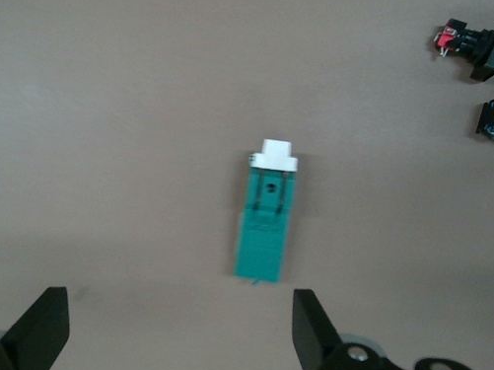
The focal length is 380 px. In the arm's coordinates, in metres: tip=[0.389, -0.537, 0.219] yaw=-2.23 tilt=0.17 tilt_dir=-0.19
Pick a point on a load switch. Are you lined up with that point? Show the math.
Load switch: at (267, 222)
Going straight down, the gripper lands at: (213, 240)
Error right in the image ≈ 0.053 m
Error up in the image ≈ 0.021 m
Image right, in the arm's axes = (cos(yaw), sin(yaw)) = (cos(-2.23), sin(-2.23)) = (-0.612, -0.790)
Image up, in the arm's axes = (-sin(yaw), cos(yaw)) = (0.790, -0.612)
Move = error right × image right + error up × image up = 0.053 × (-0.612, -0.790) + 0.021 × (0.790, -0.612) = (-0.016, -0.055) m
New position = tip + move = (0.389, -0.537) + (-0.016, -0.055) = (0.373, -0.592) m
Distance to move = √((-0.016)² + (-0.055)²) = 0.057 m
Lined up (within 0.02 m)? 0.057 ≥ 0.02, so no
